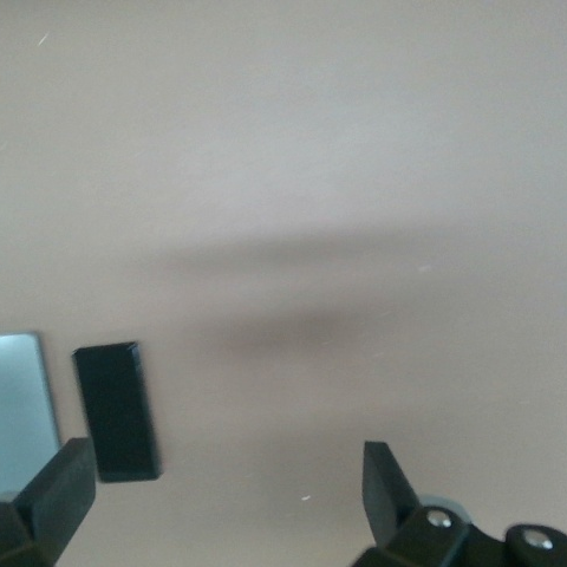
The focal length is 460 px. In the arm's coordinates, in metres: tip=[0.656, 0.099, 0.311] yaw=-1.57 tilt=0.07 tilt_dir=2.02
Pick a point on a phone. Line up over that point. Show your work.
Phone: pixel (116, 409)
Spot straight below the gripper: (270, 298)
Error right in the image: about -0.171 m
Error up in the image: about -0.124 m
Image right, in the arm's axes = (cos(yaw), sin(yaw)) = (cos(-1.57), sin(-1.57)) = (0.001, -1.000)
Image up, in the arm's axes = (-sin(yaw), cos(yaw)) = (1.000, 0.001)
Move = error right * image right + error up * image up = -0.171 * (0.001, -1.000) + (-0.124) * (1.000, 0.001) = (-0.124, 0.171) m
Target = tip + move = (0.656, 0.099) + (-0.124, 0.171) = (0.532, 0.270) m
Length of the move = sqrt((-0.124)^2 + 0.171^2) = 0.211 m
Lined up before moving (within 0.02 m)? 0.211 >= 0.02, so no
